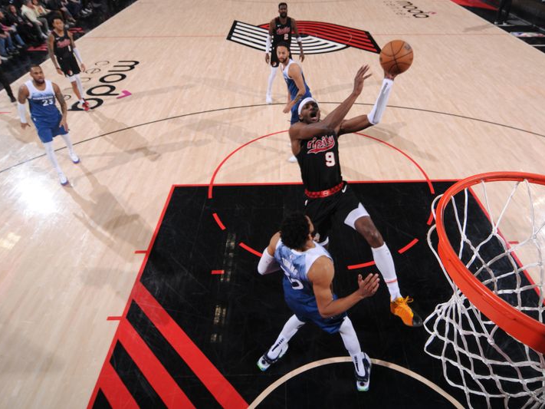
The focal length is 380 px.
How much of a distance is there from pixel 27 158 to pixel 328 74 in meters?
6.81

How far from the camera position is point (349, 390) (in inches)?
130

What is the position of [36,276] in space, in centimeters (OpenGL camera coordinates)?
(-278, -85, -447)

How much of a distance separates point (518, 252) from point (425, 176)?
1.74 m

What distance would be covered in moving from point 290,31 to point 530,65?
22.4ft

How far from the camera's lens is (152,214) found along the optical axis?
5285mm

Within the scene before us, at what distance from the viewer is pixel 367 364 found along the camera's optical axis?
10.9 ft

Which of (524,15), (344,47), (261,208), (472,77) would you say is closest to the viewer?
(261,208)

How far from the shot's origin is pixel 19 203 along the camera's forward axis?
218 inches

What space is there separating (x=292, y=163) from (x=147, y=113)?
11.3 ft

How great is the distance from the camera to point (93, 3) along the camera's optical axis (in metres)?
15.0

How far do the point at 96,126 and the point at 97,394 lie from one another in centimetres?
540

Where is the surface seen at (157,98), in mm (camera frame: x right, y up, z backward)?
(-2529, 2330, -8298)

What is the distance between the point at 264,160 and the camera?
20.6 feet

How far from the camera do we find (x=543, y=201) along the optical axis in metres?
5.31

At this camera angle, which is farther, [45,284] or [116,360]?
[45,284]

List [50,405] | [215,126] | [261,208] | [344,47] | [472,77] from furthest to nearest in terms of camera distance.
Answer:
1. [344,47]
2. [472,77]
3. [215,126]
4. [261,208]
5. [50,405]

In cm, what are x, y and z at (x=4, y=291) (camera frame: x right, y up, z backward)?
(-305, -99, -431)

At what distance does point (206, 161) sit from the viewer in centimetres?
629

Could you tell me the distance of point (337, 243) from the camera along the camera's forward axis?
15.5 ft

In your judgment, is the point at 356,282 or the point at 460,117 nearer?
the point at 356,282

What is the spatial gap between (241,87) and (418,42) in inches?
243

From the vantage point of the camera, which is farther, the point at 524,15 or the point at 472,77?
the point at 524,15
